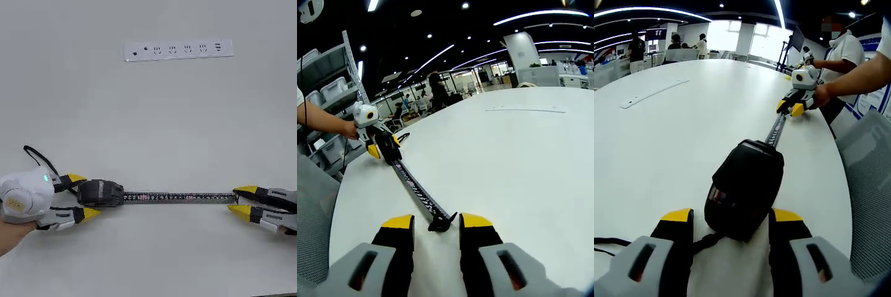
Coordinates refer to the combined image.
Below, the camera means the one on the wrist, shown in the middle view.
Estimate the distance between the camera and the end hook seen at (441, 222). -> 110 millimeters from the camera.
Estimate the distance between the camera and the surface at (382, 219). -> 150 millimeters or so.
Which one is deeper in the image, the surface at (474, 179) or the surface at (388, 164)? -> the surface at (388, 164)
